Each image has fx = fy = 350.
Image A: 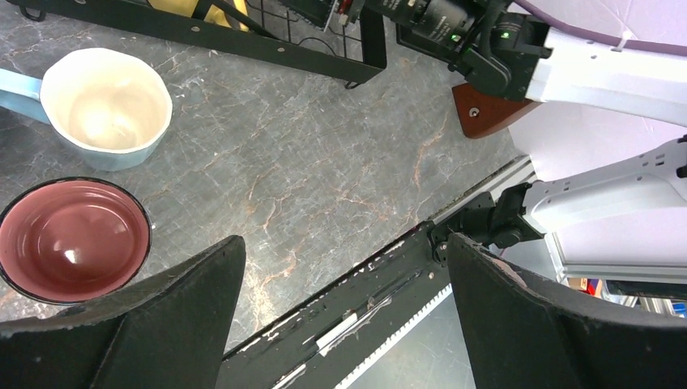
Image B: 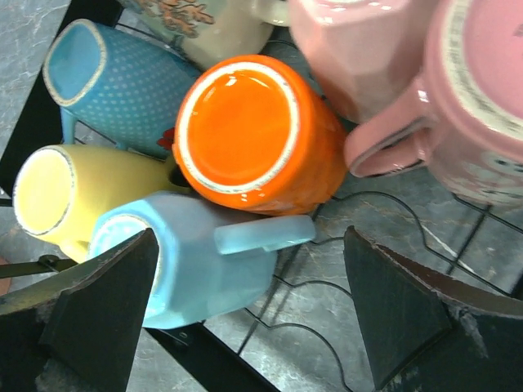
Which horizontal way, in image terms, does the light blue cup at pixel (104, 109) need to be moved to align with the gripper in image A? right
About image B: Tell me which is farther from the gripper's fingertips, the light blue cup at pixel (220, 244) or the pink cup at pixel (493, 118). pink cup
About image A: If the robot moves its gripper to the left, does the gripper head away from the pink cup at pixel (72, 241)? no
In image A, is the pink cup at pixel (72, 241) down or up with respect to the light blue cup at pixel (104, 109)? down
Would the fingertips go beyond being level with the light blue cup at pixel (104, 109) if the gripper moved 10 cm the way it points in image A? no
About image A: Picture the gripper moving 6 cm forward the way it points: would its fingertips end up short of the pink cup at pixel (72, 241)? yes
